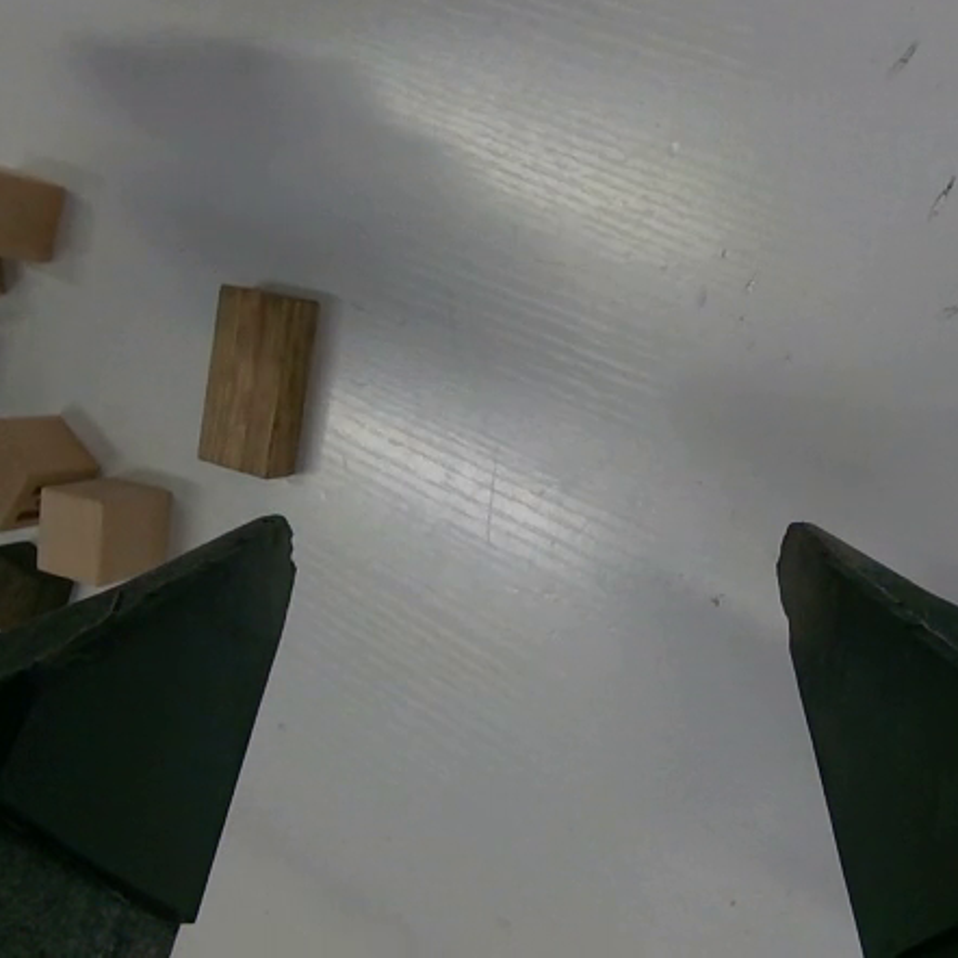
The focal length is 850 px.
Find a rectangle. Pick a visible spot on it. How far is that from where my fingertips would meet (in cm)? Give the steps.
Where the fingertips would meet: pixel (533, 539), depth ~ 14.9 cm
Rectangle: pixel (261, 380), depth ~ 27.1 cm
Forward = object depth - fingertip depth = 27.1 - 14.9 = 12.2 cm
Right of the fingertips ~ -9.1 cm
Down from the fingertips ~ -3.5 cm
Distance = sqrt(forward**2 + right**2 + down**2) = sqrt(12.2**2 + (-9.1)**2 + (-3.5)**2) = 15.6 cm
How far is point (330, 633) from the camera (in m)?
0.29
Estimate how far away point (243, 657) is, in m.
0.13
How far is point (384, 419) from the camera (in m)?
0.27
